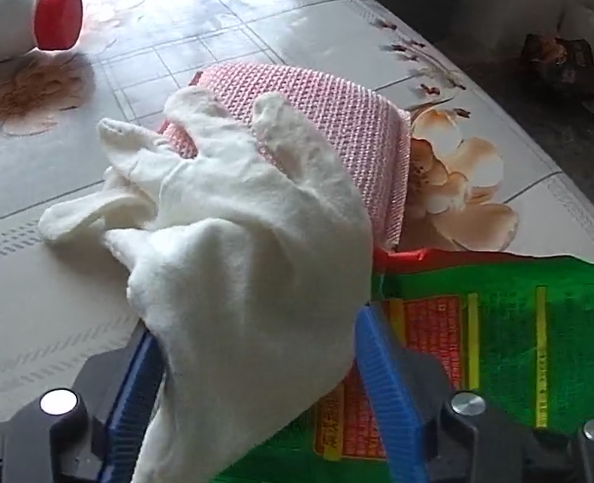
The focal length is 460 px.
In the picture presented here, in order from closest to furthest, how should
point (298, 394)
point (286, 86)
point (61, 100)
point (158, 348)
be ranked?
1. point (158, 348)
2. point (298, 394)
3. point (286, 86)
4. point (61, 100)

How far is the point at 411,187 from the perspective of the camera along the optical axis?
0.705 feet

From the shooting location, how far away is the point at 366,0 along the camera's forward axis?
322 millimetres

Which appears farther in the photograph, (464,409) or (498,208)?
(498,208)

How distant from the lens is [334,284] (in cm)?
13.0

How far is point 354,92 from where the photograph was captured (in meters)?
0.20

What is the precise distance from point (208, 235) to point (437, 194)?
0.437ft

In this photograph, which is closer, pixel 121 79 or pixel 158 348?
pixel 158 348

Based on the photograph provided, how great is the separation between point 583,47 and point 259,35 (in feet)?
3.93

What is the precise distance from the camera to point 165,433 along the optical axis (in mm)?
105

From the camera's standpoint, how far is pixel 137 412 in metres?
0.08

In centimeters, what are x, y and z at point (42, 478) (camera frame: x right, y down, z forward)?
(-3.8, 3.7, 5.6)

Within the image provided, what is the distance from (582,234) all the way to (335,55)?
178mm

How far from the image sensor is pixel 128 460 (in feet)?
0.24

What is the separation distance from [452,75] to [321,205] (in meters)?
0.20

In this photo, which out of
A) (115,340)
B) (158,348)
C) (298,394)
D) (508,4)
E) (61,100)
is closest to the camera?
(158,348)

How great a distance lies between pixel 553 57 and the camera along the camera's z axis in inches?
40.95

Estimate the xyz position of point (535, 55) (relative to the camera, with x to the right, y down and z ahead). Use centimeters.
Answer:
(67.6, -49.5, 108.8)

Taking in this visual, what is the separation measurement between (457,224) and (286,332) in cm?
11.6

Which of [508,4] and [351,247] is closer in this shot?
[351,247]

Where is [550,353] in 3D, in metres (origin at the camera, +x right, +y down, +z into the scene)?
(0.095, 0.043, 0.151)

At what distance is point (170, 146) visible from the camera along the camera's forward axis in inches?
6.60

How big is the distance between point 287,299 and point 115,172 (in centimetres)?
9.4
